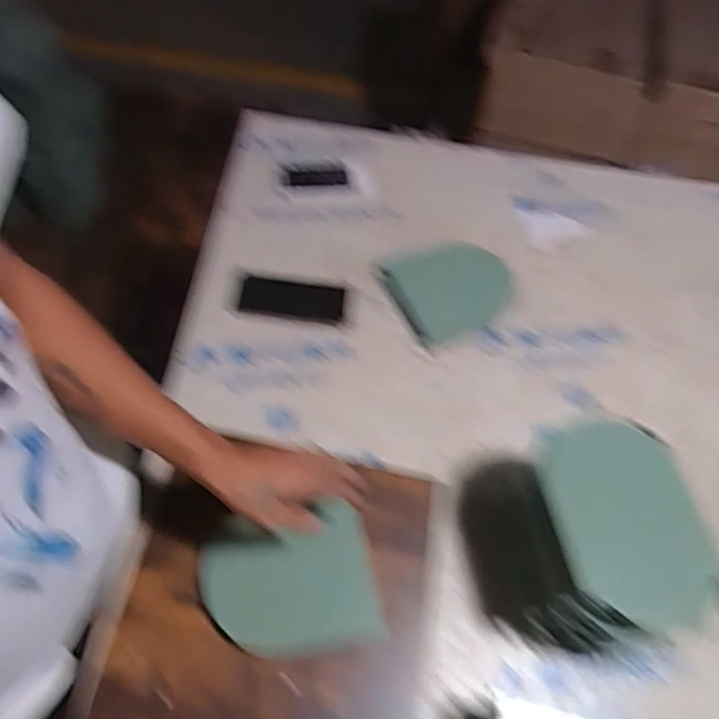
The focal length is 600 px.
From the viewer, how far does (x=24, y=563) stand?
0.310m

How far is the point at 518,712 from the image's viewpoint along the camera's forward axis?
596mm

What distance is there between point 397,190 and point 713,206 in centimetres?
51.4

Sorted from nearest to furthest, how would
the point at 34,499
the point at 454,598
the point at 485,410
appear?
the point at 34,499
the point at 454,598
the point at 485,410

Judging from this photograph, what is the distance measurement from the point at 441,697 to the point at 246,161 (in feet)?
2.591

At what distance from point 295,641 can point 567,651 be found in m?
0.290

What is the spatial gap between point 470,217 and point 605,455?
47.4cm

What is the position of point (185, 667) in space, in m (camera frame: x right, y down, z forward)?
(-0.172, 0.303, 0.568)

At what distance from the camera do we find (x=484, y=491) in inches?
28.55

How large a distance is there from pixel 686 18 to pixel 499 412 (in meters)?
1.066

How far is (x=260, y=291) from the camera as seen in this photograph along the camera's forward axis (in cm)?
84.3

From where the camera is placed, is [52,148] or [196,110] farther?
[196,110]

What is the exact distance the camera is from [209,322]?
799mm

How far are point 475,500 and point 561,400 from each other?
196 mm

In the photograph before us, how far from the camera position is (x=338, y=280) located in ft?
2.872

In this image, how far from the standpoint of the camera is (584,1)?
4.644 ft

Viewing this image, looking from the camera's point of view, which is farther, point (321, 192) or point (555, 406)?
point (321, 192)

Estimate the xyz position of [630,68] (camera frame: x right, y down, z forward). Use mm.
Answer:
(577, -624, 1387)

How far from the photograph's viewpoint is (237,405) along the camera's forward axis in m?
0.742

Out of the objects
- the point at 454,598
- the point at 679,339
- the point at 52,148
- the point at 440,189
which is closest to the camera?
the point at 454,598

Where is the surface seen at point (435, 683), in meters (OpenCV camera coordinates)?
(0.075, 0.326, 0.604)

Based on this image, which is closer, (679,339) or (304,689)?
(304,689)

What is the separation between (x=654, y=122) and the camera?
1400 mm
